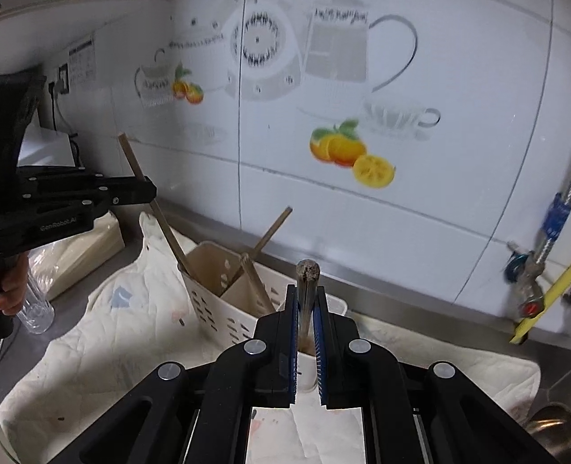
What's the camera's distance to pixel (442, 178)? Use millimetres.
Approximately 246mm.
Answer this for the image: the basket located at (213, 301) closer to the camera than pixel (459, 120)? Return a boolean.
False
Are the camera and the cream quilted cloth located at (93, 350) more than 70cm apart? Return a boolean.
False
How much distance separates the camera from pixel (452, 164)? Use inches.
Approximately 9.2in.
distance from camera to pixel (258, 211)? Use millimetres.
Approximately 390mm.
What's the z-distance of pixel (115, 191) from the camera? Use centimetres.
Approximately 17.7cm.
